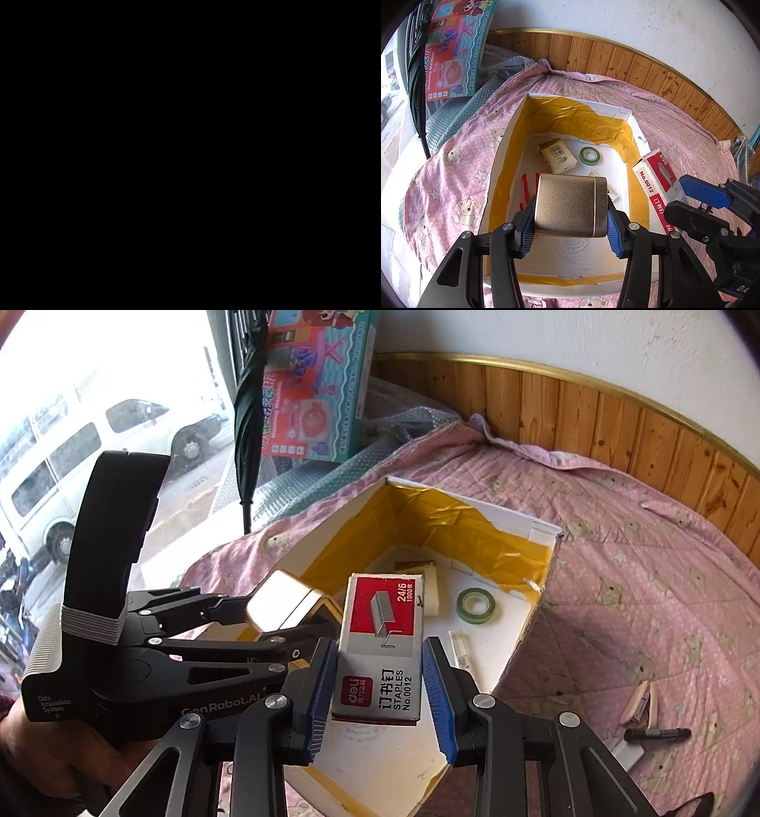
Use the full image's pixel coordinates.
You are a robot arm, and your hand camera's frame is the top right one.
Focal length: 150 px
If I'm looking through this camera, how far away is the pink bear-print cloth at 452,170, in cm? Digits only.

23.3

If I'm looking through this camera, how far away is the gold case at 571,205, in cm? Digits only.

9.7

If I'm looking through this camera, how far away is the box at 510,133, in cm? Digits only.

21.1

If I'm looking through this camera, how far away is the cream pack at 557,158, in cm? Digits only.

29.6

